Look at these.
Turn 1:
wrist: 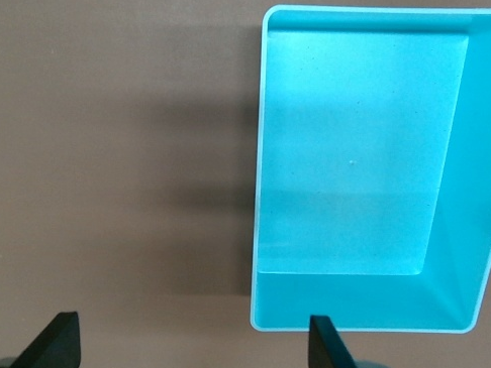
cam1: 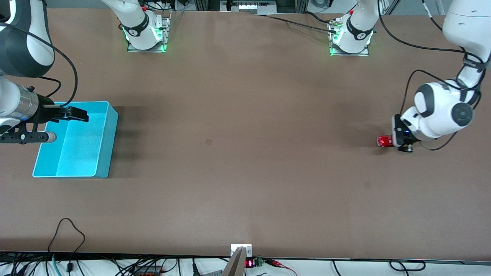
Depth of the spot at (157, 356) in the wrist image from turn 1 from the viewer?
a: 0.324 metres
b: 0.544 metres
b
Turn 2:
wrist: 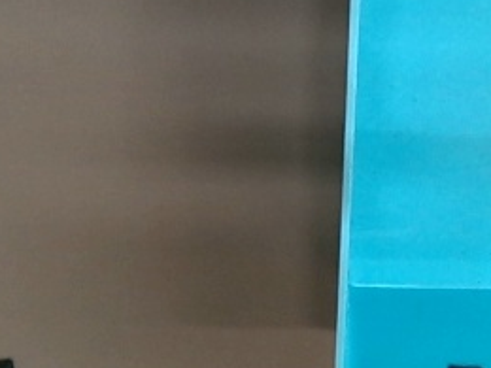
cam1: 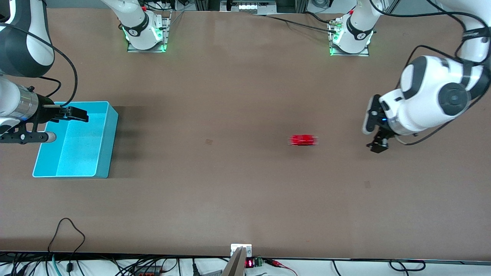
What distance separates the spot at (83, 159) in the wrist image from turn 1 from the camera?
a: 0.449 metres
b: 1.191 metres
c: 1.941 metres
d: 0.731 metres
a
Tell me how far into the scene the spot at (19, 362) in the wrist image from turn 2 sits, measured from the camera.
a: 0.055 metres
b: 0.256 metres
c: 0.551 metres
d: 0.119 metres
c
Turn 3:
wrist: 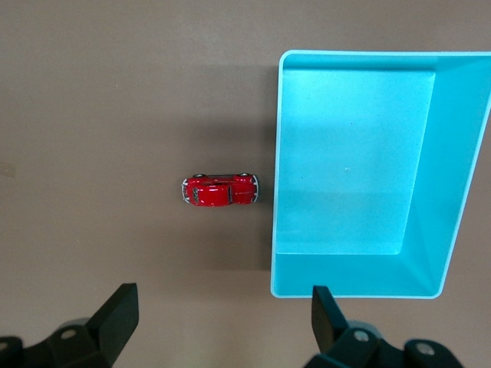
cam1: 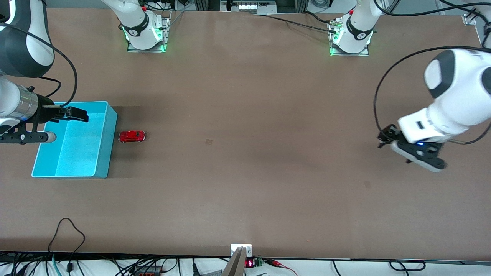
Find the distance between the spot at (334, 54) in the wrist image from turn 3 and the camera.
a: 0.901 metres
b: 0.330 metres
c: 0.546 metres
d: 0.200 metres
b
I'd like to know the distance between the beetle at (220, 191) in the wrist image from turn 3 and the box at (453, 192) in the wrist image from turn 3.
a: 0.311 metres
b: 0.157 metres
a
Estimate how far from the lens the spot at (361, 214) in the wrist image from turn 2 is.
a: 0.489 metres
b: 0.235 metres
a
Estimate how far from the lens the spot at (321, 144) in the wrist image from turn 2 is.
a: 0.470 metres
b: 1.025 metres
a
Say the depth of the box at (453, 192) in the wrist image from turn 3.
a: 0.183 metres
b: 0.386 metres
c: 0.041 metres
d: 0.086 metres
b
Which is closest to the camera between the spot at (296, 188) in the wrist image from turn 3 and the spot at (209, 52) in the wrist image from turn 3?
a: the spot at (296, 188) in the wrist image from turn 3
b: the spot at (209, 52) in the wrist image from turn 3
b
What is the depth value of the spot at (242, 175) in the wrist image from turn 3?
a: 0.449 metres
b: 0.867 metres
a
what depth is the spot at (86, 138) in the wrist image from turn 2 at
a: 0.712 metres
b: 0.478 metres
b
